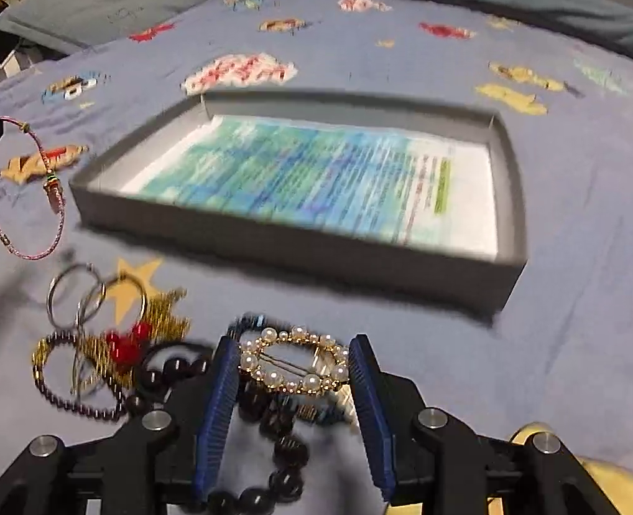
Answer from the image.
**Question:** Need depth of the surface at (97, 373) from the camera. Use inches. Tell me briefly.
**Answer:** Relative to the camera, the surface at (97, 373) sits at a depth of 7.1 inches.

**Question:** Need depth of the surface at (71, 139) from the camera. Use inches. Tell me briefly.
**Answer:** Relative to the camera, the surface at (71, 139) sits at a depth of 15.1 inches.

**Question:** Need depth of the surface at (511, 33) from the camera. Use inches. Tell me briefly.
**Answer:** Relative to the camera, the surface at (511, 33) sits at a depth of 28.0 inches.

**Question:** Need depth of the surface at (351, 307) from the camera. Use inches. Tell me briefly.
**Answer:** Relative to the camera, the surface at (351, 307) sits at a depth of 7.5 inches.

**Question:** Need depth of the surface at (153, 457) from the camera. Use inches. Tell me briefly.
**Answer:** Relative to the camera, the surface at (153, 457) sits at a depth of 2.6 inches.

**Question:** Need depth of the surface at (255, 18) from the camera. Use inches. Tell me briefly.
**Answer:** Relative to the camera, the surface at (255, 18) sits at a depth of 29.6 inches.

